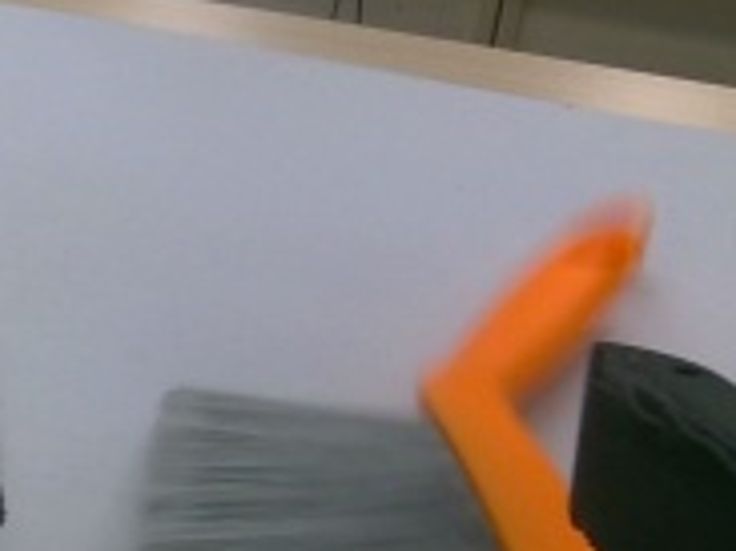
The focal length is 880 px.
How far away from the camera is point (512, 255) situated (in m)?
0.274

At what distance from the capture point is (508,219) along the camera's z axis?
291mm

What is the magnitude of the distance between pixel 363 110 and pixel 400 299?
12.2 centimetres

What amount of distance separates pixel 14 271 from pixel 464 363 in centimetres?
12.8

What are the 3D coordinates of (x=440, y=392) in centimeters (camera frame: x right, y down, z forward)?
(1.6, 2.8, 21.1)

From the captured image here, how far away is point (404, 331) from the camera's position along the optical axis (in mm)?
237

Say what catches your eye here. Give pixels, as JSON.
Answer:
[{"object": "orange handle", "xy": [532, 468]}]

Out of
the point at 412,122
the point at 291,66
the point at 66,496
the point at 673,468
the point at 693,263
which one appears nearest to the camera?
the point at 673,468

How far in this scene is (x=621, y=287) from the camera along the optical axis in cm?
26.6

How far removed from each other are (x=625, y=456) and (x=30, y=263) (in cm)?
19.6

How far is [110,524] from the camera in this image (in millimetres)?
173

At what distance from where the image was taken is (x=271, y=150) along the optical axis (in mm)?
313

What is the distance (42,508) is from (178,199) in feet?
0.431

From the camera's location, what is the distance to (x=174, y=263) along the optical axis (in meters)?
0.251

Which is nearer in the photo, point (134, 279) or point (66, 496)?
point (66, 496)

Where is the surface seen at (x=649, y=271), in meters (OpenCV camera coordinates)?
(0.080, 0.000, 0.275)

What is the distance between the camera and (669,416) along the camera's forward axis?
0.288 feet

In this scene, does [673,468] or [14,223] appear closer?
[673,468]
